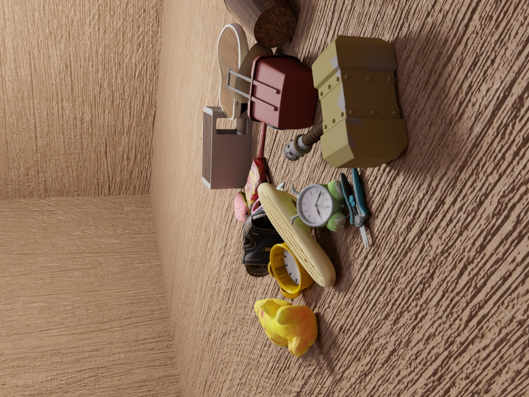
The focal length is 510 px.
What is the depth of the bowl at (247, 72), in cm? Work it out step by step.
Opposite edges: (267, 47), (238, 100)
Real size across the line of sight ≈ 14.5 cm
Size in the image = √((267 − 238)² + (100 − 47)²) = 60 px
Distance = focal length × real size ÷ size in the image = 510 × 14.5 ÷ 60 = 123.2 cm
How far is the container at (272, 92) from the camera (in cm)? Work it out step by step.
Opposite edges: (228, 89), (316, 89)
Real size across the line of sight ≈ 18.8 cm
Size in the image = 316 − 228 = 88 px
Distance = focal length × real size ÷ size in the image = 510 × 18.8 ÷ 88 = 109.0 cm
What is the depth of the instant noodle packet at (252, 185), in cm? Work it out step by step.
Opposite edges: (263, 157), (249, 208)
Real size across the line of sight ≈ 14.2 cm
Size in the image = √((263 − 249)² + (208 − 157)²) = 53 px
Distance = focal length × real size ÷ size in the image = 510 × 14.2 ÷ 53 = 136.6 cm
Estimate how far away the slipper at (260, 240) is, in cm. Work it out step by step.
Opposite edges: (262, 210), (261, 277)
Real size across the line of sight ≈ 15.8 cm
Size in the image = √((262 − 261)² + (277 − 210)²) = 67 px
Distance = focal length × real size ÷ size in the image = 510 × 15.8 ÷ 67 = 120.3 cm
